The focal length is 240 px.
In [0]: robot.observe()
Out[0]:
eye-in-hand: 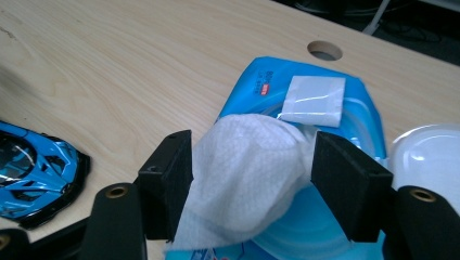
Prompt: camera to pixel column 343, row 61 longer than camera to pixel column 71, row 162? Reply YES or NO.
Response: YES

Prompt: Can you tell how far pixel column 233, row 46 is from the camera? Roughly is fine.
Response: 13 inches

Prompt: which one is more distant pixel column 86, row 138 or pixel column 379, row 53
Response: pixel column 379, row 53

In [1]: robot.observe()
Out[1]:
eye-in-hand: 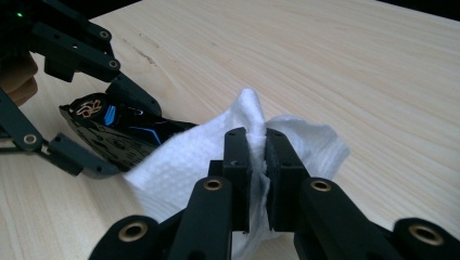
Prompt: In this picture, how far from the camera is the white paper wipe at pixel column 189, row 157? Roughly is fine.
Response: 4 inches

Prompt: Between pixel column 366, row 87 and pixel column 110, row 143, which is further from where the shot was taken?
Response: pixel column 366, row 87

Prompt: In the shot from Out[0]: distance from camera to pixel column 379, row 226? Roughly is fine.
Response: 3 inches

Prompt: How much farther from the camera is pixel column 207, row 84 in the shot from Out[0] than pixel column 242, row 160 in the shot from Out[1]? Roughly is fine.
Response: 8 inches

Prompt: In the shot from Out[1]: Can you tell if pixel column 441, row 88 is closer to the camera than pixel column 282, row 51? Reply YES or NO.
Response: YES

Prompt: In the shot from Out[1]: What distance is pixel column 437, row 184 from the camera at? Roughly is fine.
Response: 7 inches

